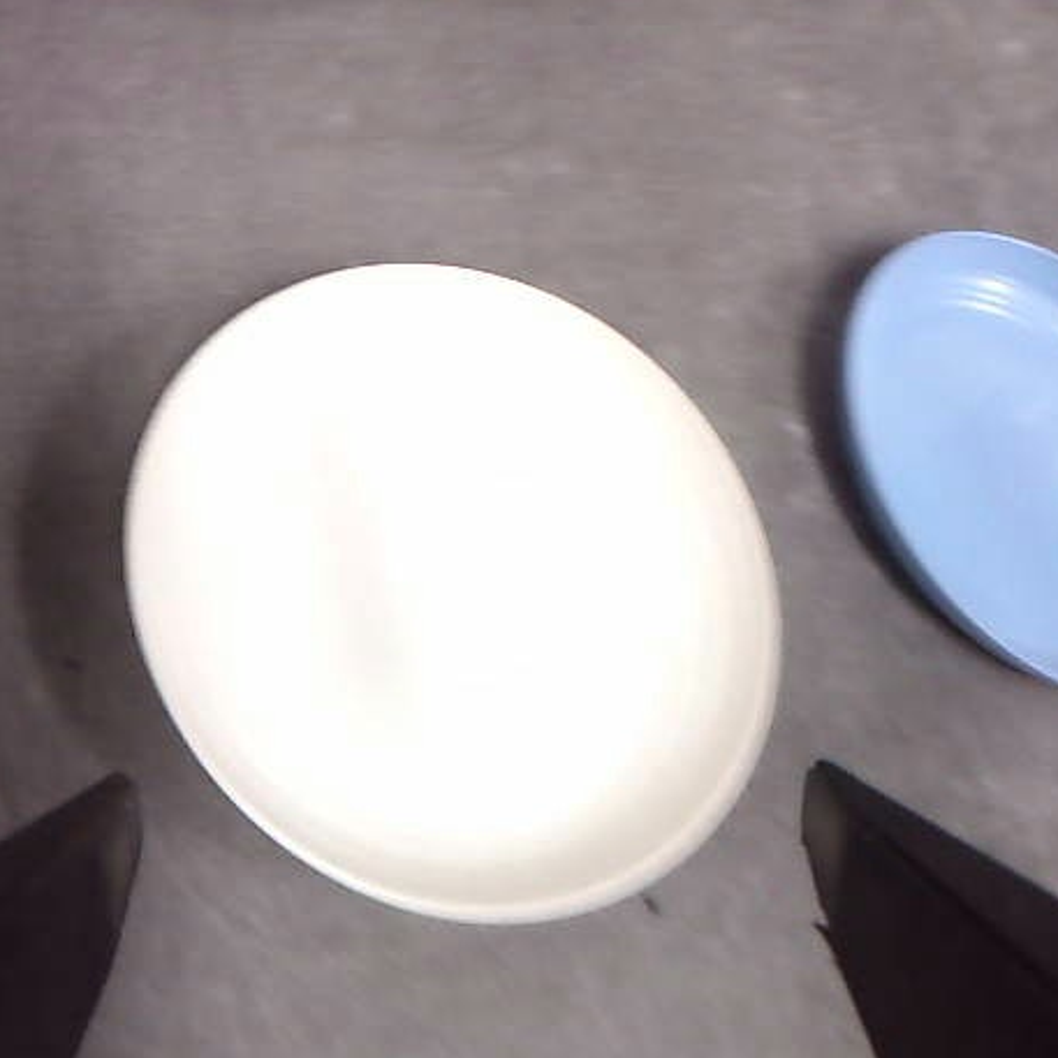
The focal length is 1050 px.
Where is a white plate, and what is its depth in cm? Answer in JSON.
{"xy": [450, 568], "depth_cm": 34.0}
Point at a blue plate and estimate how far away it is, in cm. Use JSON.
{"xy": [1022, 415], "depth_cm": 45.1}
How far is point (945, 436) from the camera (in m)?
0.430
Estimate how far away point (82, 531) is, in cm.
30.5
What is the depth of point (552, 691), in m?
0.333
